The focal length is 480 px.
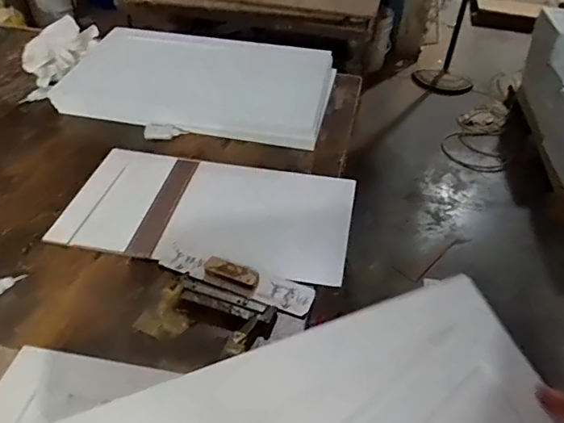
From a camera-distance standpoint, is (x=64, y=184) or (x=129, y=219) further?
(x=64, y=184)

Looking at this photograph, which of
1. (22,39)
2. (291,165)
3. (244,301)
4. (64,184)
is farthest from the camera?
(22,39)

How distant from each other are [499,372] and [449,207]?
226.9cm

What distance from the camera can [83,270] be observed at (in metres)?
0.88

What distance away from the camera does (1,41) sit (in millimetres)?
1581

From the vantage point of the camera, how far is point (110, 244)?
3.590 ft

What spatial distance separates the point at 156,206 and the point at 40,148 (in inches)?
18.24

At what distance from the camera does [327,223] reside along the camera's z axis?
116.1 centimetres

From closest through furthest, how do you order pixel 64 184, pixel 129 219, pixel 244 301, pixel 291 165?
pixel 244 301 → pixel 129 219 → pixel 291 165 → pixel 64 184

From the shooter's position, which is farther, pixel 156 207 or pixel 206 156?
pixel 206 156

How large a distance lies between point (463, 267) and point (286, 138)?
1.34 m

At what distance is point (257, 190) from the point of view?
3.786 feet

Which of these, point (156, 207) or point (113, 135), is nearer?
point (156, 207)

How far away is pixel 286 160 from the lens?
1236 mm

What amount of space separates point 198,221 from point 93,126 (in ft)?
1.59

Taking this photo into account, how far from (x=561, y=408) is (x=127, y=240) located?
90.6 centimetres

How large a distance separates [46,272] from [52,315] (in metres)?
0.08

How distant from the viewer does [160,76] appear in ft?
4.66

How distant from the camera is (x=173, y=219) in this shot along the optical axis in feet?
3.76

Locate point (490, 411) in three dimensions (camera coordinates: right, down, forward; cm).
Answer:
(21.9, 20.9, 49.2)

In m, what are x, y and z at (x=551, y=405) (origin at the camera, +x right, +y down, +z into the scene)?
(0.284, 0.205, 0.493)

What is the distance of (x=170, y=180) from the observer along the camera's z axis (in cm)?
112.9

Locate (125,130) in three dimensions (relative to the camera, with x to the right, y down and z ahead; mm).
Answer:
(-450, -234, 1388)
